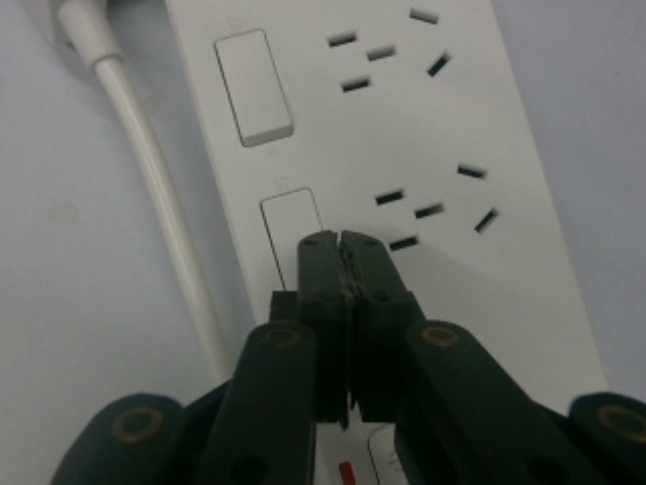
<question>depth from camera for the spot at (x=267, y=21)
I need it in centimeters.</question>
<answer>11.5 centimeters</answer>
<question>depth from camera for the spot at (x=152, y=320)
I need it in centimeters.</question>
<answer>13.3 centimeters</answer>
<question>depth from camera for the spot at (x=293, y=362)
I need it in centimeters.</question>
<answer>6.4 centimeters</answer>
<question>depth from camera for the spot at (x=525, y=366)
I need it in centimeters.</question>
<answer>11.9 centimeters</answer>
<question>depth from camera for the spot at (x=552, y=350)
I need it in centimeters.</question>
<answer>12.0 centimeters</answer>
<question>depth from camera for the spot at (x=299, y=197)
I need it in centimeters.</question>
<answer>11.4 centimeters</answer>
